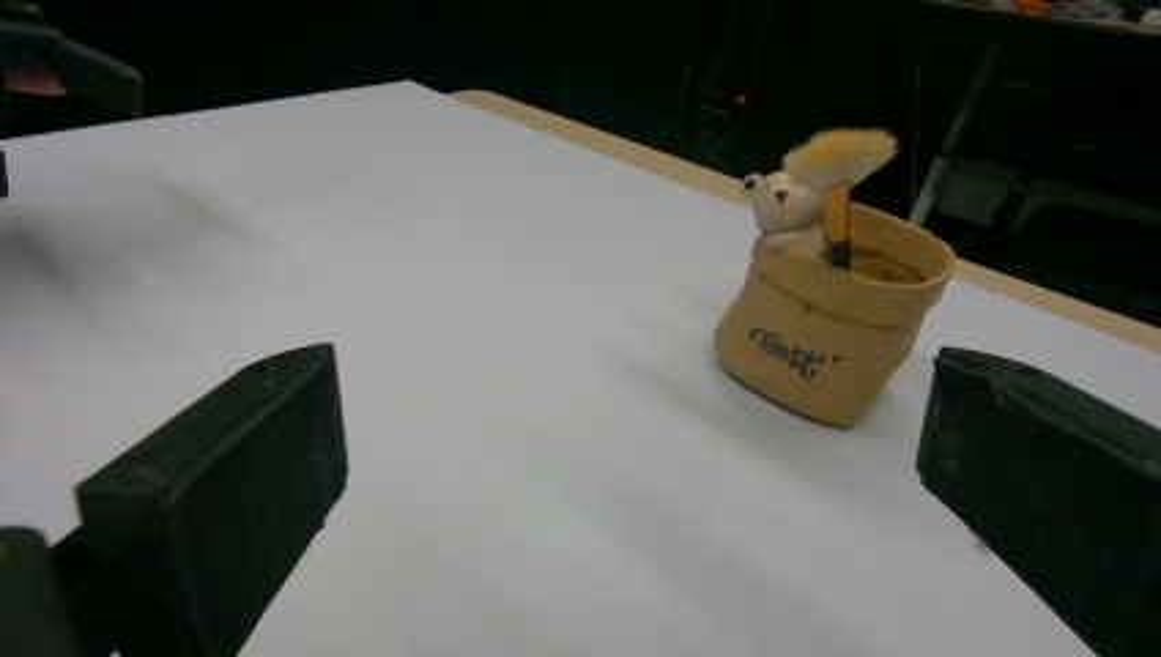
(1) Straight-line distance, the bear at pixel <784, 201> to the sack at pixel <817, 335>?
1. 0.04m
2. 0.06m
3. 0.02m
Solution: 2.
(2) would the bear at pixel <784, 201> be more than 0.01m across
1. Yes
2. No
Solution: 1.
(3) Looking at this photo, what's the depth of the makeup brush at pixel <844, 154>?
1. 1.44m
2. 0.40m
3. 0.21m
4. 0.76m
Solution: 3.
